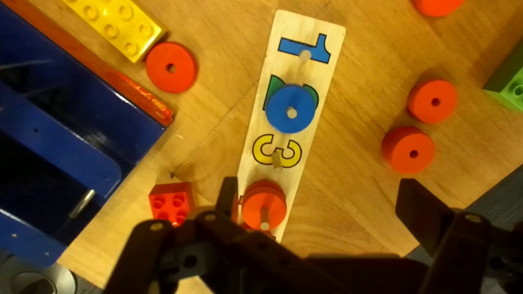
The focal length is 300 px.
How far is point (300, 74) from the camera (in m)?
0.226
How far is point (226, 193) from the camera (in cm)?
13.6
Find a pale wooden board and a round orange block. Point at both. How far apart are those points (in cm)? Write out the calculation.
Pale wooden board: pixel (295, 27), depth ≈ 21.6 cm
Round orange block: pixel (407, 145), depth ≈ 24.1 cm
Difference in the image plane ≈ 12.6 cm
Depth difference = 24.1 - 21.6 = 2.5 cm
Straight-line distance = √(difference in the image plane² + depth difference²) = √(12.6² + 2.5²) = 12.8 cm
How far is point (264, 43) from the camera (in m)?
0.229
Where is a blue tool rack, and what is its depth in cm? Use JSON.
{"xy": [79, 136], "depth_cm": 16.5}
